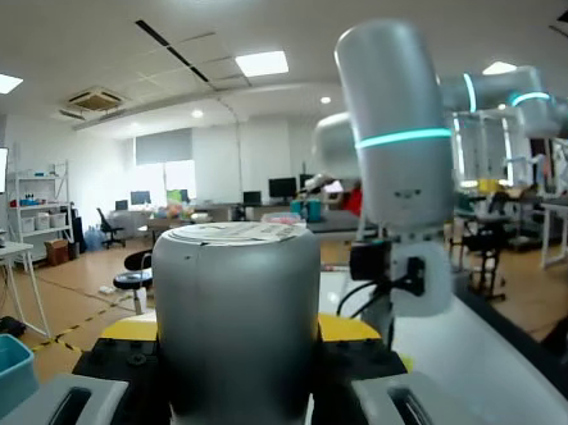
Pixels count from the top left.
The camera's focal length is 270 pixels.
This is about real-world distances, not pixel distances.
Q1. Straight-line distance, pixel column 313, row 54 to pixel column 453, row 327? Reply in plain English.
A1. The distance is about 3.36 meters.

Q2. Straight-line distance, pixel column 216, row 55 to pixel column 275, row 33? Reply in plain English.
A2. The distance is about 0.79 meters.

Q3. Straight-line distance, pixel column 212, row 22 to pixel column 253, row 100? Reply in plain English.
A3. The distance is about 2.16 meters.

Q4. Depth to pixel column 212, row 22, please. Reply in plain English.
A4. Around 2.05 meters.

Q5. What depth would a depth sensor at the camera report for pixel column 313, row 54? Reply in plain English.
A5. Somewhere near 2.97 meters.

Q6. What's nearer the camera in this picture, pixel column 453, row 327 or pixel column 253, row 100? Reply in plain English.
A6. Pixel column 453, row 327, by the look of it.

